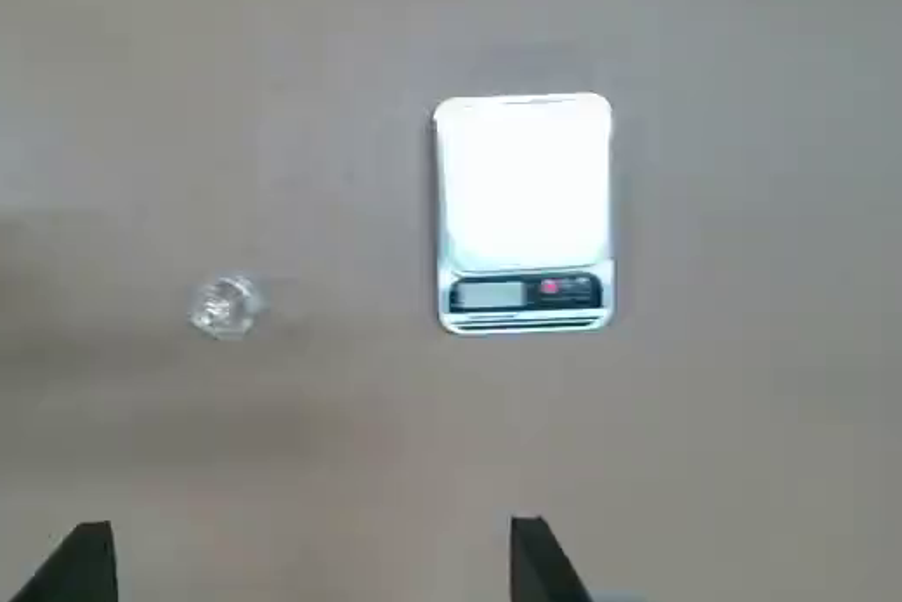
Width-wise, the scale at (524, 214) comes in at 5.7 inches.
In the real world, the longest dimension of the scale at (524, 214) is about 8.0 inches.
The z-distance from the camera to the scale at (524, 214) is 22.4 inches.
